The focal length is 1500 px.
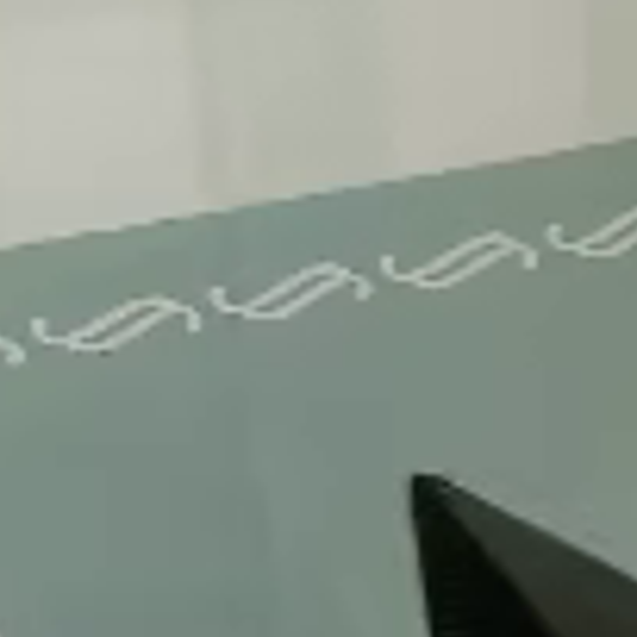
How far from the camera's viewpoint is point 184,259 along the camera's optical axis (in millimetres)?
287

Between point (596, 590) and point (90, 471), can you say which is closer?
point (596, 590)

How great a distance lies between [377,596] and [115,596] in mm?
56

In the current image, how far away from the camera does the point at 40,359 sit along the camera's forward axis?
283mm

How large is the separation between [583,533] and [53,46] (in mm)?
155

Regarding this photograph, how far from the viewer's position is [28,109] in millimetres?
269

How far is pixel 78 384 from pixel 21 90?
58mm

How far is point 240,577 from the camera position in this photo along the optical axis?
309mm

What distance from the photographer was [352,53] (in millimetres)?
286

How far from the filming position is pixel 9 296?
278 millimetres

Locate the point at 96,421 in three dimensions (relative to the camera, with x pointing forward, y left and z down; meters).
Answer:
(0.290, 0.043, 0.020)

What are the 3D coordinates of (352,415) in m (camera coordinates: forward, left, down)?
(0.307, -0.007, 0.020)

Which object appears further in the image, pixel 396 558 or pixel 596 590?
pixel 396 558

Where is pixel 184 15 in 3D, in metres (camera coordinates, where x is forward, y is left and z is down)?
(0.274, 0.025, -0.056)

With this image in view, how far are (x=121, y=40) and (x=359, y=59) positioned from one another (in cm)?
4.6

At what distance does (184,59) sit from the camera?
10.88 inches

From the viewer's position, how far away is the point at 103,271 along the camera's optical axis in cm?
28.2

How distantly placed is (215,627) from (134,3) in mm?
128

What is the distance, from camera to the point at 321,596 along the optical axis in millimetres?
316

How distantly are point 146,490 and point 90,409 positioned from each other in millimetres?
21
